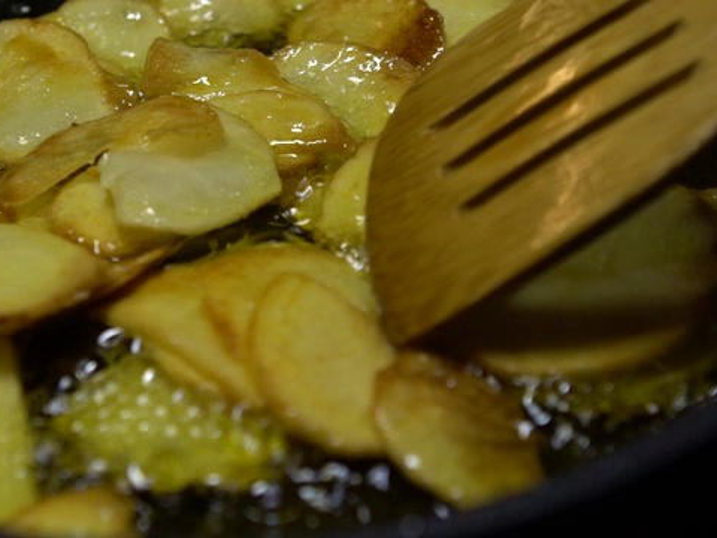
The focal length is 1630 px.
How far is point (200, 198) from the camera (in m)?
0.34
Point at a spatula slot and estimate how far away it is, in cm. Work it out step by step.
Pixel: (560, 94)
Opposite edges: (444, 169), (680, 23)
Size in pixels = sqrt((680 - 444)**2 + (169 - 23)**2) = 278 px
True size ~ 5.5 cm
Distance = focal length * true size / size in pixels = 1630 * 5.5 / 278 = 32.2 cm
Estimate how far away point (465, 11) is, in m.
0.42
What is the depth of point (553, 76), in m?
0.32
